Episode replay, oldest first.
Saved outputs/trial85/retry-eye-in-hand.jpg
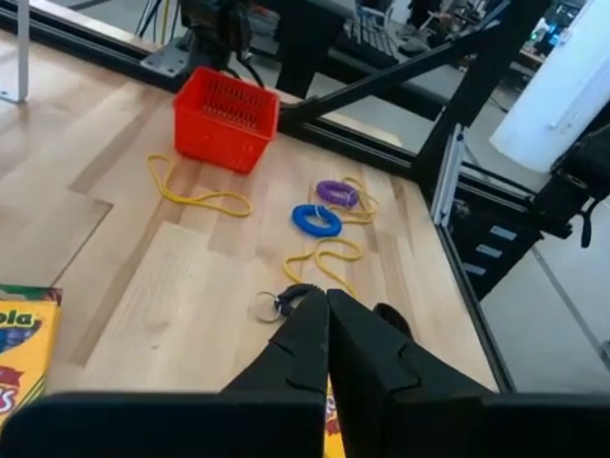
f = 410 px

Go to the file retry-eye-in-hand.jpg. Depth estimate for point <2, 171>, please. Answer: 0.333 m
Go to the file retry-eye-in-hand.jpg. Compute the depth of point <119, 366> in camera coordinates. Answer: 0.245 m
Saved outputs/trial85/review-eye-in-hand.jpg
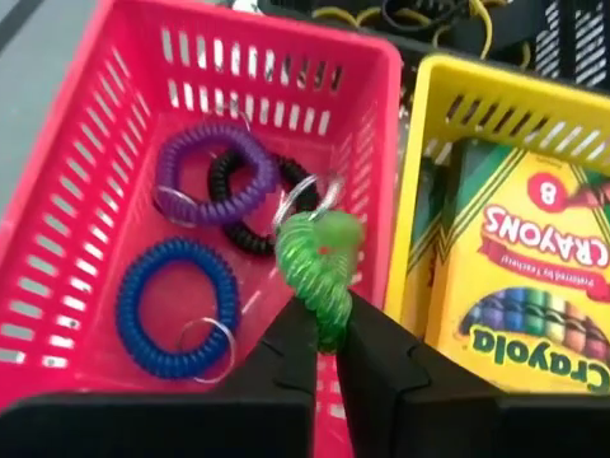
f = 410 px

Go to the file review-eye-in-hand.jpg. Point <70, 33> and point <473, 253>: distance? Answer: 1.574 m
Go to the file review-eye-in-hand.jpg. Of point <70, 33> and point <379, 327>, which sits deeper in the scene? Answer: point <70, 33>
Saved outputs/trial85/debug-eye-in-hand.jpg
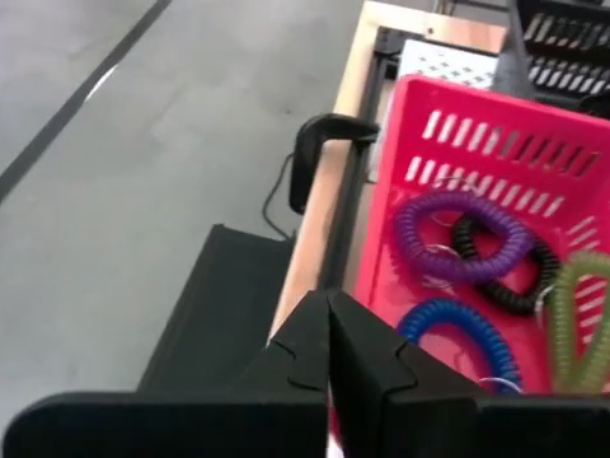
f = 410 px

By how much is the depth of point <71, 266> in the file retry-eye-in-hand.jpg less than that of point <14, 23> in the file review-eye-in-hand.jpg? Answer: 1.071 m
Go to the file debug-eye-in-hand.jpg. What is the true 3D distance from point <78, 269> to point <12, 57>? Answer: 1.185 m
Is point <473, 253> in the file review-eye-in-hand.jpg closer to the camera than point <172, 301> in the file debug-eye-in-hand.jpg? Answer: yep
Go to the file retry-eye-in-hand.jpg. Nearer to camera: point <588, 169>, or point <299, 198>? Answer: point <299, 198>
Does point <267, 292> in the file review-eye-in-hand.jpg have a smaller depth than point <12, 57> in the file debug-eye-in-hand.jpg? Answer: yep
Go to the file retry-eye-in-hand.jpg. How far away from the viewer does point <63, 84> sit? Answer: 0.481 m
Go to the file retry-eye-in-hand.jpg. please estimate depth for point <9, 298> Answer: 0.233 m
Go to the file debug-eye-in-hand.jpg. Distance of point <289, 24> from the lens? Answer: 2.095 m
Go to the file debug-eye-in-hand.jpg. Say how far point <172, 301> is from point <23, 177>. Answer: 0.740 m
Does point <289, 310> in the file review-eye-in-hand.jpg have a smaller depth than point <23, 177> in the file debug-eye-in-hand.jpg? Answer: yep
